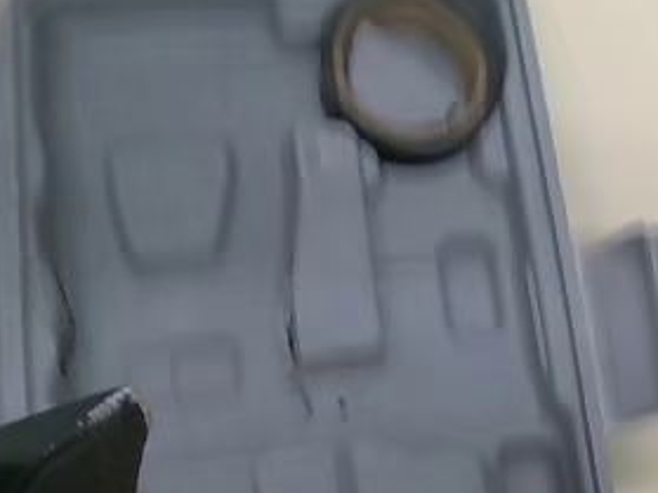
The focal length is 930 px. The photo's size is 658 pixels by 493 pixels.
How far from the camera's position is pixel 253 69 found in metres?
0.23

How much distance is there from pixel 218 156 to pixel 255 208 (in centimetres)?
1.5

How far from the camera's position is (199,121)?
222 mm

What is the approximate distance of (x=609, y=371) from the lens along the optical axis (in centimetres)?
19.0

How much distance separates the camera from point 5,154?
0.20 metres

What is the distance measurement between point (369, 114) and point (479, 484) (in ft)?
0.28

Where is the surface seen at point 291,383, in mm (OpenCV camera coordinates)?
(-9, 31, 205)

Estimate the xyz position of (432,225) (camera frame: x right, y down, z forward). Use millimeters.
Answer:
(24, -5, 214)

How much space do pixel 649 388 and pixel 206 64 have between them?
126 millimetres

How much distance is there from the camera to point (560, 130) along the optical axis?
0.24 metres

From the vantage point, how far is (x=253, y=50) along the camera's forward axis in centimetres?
22.9

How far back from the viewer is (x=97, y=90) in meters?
0.22

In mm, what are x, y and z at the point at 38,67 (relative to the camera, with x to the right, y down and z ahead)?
(-64, -39, 217)

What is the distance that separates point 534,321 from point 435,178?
1.60 inches

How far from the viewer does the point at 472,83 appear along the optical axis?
0.22 metres

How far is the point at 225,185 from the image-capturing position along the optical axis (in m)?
0.22

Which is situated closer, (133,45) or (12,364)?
(12,364)
